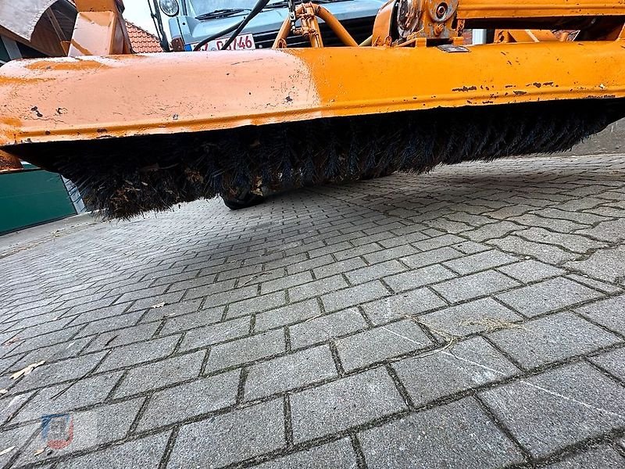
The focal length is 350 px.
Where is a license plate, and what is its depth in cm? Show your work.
Location: (233, 46)
Opposite edges: (191, 47), (255, 42)
Apparent span = √((255 - 191)² + (47 - 42)²) = 64 px
Actual span ≈ 50.0 cm
Distance = focal length × actual span / apparent span = 350 × 50.0 / 64 = 273.4 cm
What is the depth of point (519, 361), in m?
1.139
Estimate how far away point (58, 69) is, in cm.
131.2
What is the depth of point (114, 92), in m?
1.329
